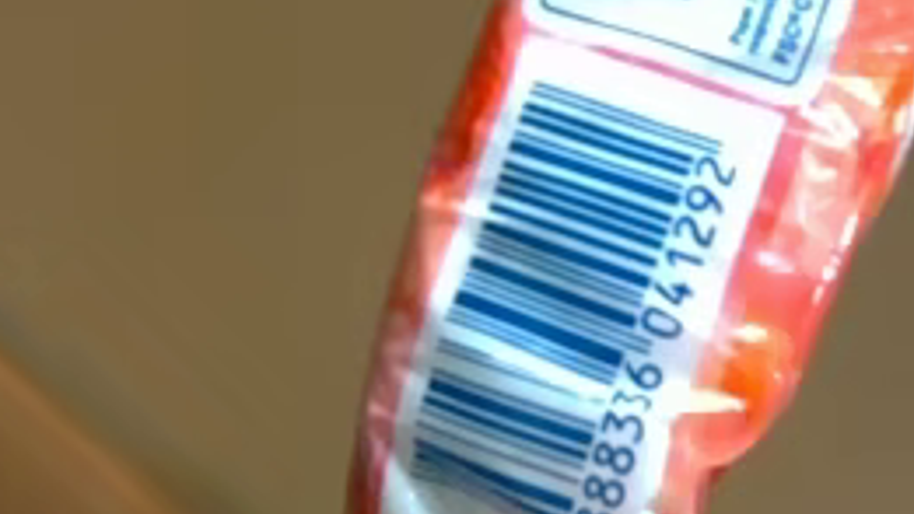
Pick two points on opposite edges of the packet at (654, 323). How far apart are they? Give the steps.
Physical size ≈ 2.6 cm
Edge pixels: (413, 222), (797, 383)
Size in pixels = √((797 - 413)² + (383 - 222)²) = 416 px
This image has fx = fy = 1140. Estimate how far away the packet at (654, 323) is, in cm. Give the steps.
Depth = focal length × physical size / size in pixels = 1140 × 2.6 / 416 = 7.1 cm
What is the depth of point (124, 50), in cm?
60.9
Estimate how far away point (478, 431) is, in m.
0.068
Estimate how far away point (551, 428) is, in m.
0.068
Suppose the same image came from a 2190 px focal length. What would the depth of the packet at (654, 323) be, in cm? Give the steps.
Depth = focal length × physical size / size in pixels = 2190 × 2.6 / 416 = 13.7 cm
